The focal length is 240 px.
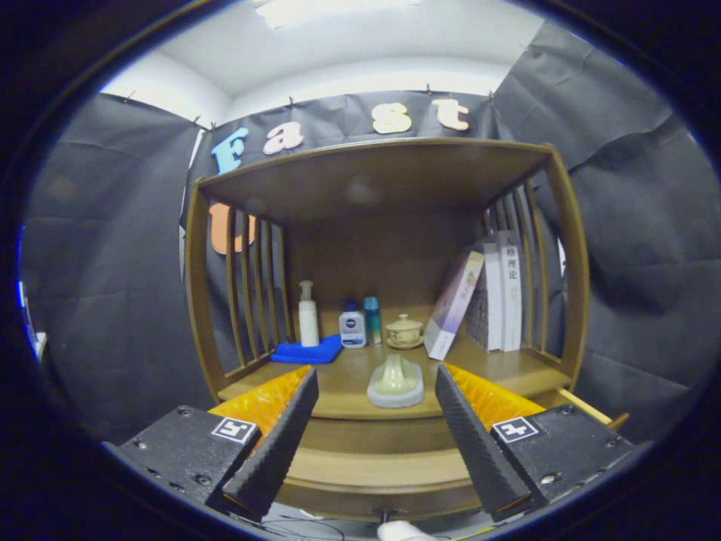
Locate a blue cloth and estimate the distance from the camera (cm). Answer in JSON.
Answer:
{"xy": [309, 352], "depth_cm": 47.8}

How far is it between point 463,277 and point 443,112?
1039 millimetres

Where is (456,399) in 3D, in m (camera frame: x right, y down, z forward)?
(0.047, 0.074, 0.098)

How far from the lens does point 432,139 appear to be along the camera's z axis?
0.263 m

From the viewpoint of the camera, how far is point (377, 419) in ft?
0.812

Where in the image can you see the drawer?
[375, 466]

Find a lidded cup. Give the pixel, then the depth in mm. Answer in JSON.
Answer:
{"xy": [403, 330], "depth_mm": 512}

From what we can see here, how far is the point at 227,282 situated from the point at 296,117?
46.08 inches

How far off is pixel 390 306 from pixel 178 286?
1.096 m

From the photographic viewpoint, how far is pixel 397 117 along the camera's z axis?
92.1 cm

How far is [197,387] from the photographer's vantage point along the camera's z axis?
917mm

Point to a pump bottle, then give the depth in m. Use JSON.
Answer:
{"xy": [309, 315], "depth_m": 0.574}

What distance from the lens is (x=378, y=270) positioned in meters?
0.609

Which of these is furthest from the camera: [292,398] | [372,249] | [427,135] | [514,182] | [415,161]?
[427,135]

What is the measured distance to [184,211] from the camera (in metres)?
1.044

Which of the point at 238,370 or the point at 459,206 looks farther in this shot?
the point at 459,206

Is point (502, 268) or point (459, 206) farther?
point (459, 206)

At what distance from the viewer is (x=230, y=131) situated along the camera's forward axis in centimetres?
107.9

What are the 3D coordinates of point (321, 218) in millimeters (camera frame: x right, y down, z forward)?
(-98, -150, 589)

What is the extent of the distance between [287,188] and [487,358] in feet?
1.684

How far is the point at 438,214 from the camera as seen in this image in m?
0.588
